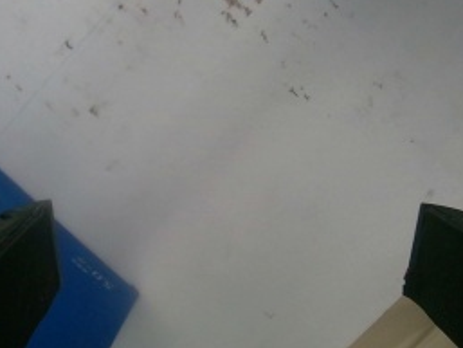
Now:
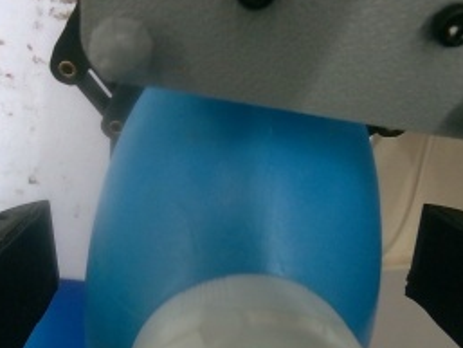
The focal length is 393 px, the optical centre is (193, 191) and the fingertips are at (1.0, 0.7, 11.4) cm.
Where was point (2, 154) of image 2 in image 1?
[86, 69]
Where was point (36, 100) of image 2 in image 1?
[151, 47]
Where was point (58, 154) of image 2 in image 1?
[136, 103]
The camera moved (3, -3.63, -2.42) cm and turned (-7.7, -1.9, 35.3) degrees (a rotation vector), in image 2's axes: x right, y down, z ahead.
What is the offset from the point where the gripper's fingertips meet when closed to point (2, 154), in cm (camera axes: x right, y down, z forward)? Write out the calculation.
In image 1: (86, 69)
Lens distortion: small
Without the rotation = (86, 69) rotated by (7.7, 1.9, -35.3) degrees = (27, 98)
Disparity in y = 98 − 154 = -56 px
Pixels from centre = 98 − 191 = -93 px
Depth = (focal length × move down − pixels from centre × move ahead) ÷ disparity = (393 × (-3.63) − (-93) × (-2.42)) ÷ (-56) = (-1426.59 − 225.06) ÷ (-56) = -1651.65 ÷ (-56) = 29.5 cm
Right of the camera ≈ -14.5 cm
Down from the camera ≈ -2.9 cm
From the fingertips = (right, down, depth) − fingertips = (-14.5, -2.9, 29.5) − (1.0, 0.7, 11.4) = (-15.5, -3.6, 18.1) cm
Between the fingers? no
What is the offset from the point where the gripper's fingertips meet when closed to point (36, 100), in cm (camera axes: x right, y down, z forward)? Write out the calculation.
In image 1: (151, 47)
Lens distortion: small
Without the rotation = (151, 47) rotated by (7.7, 1.9, -35.3) degrees = (66, 39)
Disparity in y = 39 − 100 = -61 px
Pixels from centre = 39 − 191 = -152 px
Depth = (focal length × move down − pixels from centre × move ahead) ÷ disparity = (393 × (-3.63) − (-152) × (-2.42)) ÷ (-61) = (-1426.59 − 367.84) ÷ (-61) = -1794.43 ÷ (-61) = 29.4 cm
Right of the camera = (x − centre x) × depth ÷ focal length = (36 − 193) × 29.4 ÷ 393 = -11.7 cm
Down from the camera = (y − centre y) × depth ÷ focal length = (100 − 191) × 29.4 ÷ 393 = -6.8 cm
From the fingertips = (right, down, depth) − fingertips = (-11.7, -6.8, 29.4) − (1.0, 0.7, 11.4) = (-12.7, -7.5, 18.0) cm
Between the fingers? no
